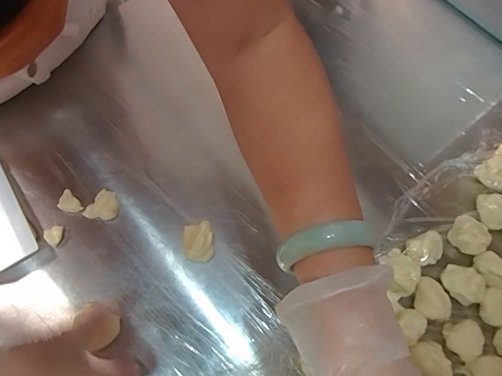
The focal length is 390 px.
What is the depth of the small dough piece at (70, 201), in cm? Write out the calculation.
Edges: (63, 191), (81, 211)
Physical size ≈ 2.9 cm
Size in pixels = √((81 − 63)² + (211 − 191)²) = 27 px
Depth = focal length × physical size ÷ size in pixels = 390 × 2.9 ÷ 27 = 41.9 cm
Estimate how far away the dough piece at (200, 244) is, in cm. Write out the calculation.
Edges: (201, 221), (201, 263)
Physical size ≈ 4.2 cm
Size in pixels = 263 − 221 = 42 px
Depth = focal length × physical size ÷ size in pixels = 390 × 4.2 ÷ 42 = 39.0 cm
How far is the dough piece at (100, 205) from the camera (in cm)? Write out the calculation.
Edges: (82, 211), (119, 211)
Physical size ≈ 3.9 cm
Size in pixels = 119 − 82 = 37 px
Depth = focal length × physical size ÷ size in pixels = 390 × 3.9 ÷ 37 = 41.1 cm
